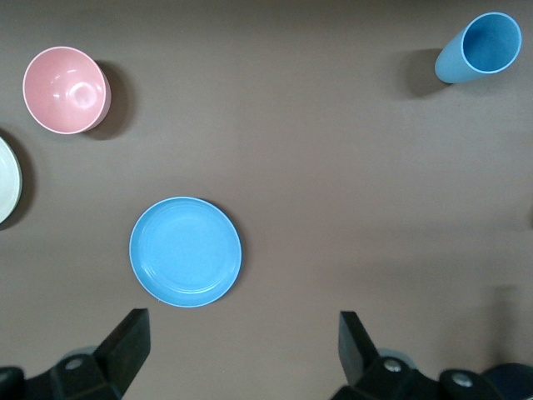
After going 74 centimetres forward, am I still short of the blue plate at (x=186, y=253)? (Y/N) N
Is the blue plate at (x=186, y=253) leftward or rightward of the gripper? Left
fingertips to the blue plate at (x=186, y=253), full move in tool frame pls 13.4 centimetres to the left; 8.3 centimetres down; 41.1 centimetres forward
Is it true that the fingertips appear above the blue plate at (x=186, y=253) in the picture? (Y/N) N
